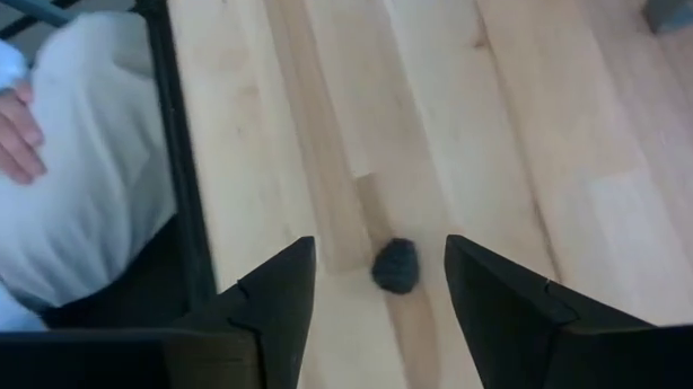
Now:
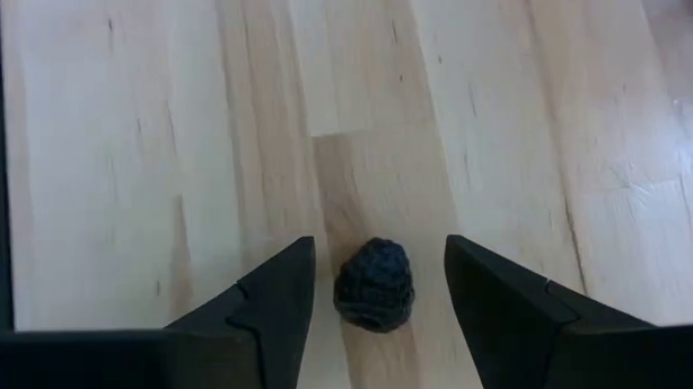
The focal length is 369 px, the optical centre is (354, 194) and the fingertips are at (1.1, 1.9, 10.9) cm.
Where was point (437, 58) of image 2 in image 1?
[429, 110]
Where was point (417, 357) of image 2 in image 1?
[431, 309]
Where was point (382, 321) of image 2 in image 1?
[404, 289]
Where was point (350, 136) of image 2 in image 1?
[377, 174]
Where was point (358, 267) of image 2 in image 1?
[385, 258]
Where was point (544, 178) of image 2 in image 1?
[515, 183]
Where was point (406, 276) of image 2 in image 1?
[418, 259]
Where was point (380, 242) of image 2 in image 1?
[398, 241]
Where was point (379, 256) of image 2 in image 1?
[399, 249]
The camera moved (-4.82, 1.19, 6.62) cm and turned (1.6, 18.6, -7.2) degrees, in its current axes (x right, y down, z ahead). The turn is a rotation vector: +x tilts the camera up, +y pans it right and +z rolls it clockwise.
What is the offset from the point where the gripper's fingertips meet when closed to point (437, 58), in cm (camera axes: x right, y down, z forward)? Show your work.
Match in image 1: (429, 110)
Lens distortion: small
Without the rotation = (429, 110) rotated by (-1.6, -18.6, 7.2) degrees = (317, 124)
Shift in x = 317 − 437 = -120 px
Pixels from centre = 317 − 354 = -37 px
Depth = (focal length × move right − pixels from centre × move ahead) ÷ shift = (369 × (-4.82) − (-37) × 6.62) ÷ (-120) = (-1778.58 − (-244.94)) ÷ (-120) = -1533.64 ÷ (-120) = 12.8 cm
Right of the camera = (x − centre x) × depth ÷ focal length = (437 − 354) × 12.8 ÷ 369 = 2.9 cm
Down from the camera = (y − centre y) × depth ÷ focal length = (58 − 194) × 12.8 ÷ 369 = -4.7 cm
From the fingertips = (right, down, depth) − fingertips = (2.9, -4.7, 12.8) − (1.1, 1.9, 10.9) = (1.8, -6.6, 1.9) cm
Between the fingers? no
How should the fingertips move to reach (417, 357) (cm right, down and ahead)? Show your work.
Match in image 1: (431, 309)
Lens distortion: small
Without the rotation = (431, 309) rotated by (-1.6, -18.6, 7.2) degrees = (295, 321)
Shift in x = 295 − 417 = -122 px
Pixels from centre = 295 − 354 = -59 px
Depth = (focal length × move right − pixels from centre × move ahead) ÷ shift = (369 × (-4.82) − (-59) × 6.62) ÷ (-122) = (-1778.58 − (-390.58)) ÷ (-122) = -1388 ÷ (-122) = 11.4 cm
Right of the camera = (x − centre x) × depth ÷ focal length = (417 − 354) × 11.4 ÷ 369 = 1.9 cm
Down from the camera = (y − centre y) × depth ÷ focal length = (357 − 194) × 11.4 ÷ 369 = 5.0 cm
From the fingertips = (right, down, depth) − fingertips = (1.9, 5.0, 11.4) − (1.1, 1.9, 10.9) = (0.8, 3.1, 0.5) cm
Between the fingers? no
